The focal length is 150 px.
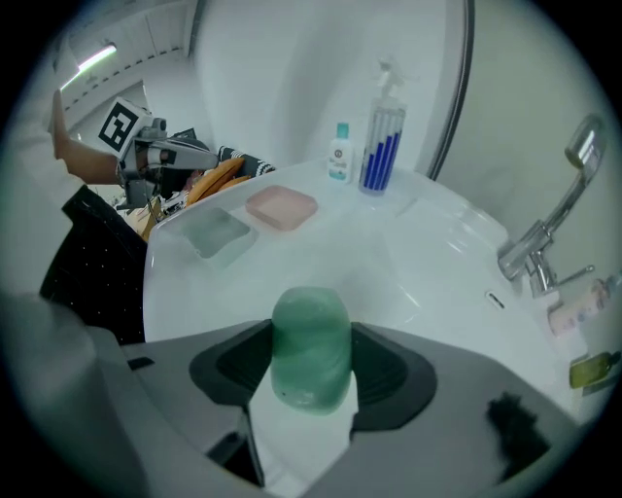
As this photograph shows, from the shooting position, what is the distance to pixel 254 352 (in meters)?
0.067

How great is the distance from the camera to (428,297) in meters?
0.169

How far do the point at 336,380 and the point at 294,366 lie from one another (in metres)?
0.028

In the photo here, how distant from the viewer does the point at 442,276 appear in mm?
182

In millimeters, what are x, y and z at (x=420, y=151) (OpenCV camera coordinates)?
(226, -208, 227)

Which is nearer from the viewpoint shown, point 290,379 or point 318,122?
point 290,379

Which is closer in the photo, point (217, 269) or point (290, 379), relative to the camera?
point (290, 379)

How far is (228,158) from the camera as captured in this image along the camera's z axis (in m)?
1.188

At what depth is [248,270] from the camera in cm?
17.8

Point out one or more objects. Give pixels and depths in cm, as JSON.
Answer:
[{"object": "green soap", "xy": [312, 345], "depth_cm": 8.2}]

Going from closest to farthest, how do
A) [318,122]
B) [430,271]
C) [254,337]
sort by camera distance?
1. [254,337]
2. [430,271]
3. [318,122]

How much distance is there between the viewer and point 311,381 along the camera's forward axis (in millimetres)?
74

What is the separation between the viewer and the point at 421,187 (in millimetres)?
250

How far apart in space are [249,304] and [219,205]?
21.6cm

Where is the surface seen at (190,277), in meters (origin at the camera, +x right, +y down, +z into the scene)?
(-0.163, 0.036, 0.161)

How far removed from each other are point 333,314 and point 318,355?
0.028m

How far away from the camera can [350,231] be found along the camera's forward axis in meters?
0.229

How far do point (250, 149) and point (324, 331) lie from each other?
1.237 metres
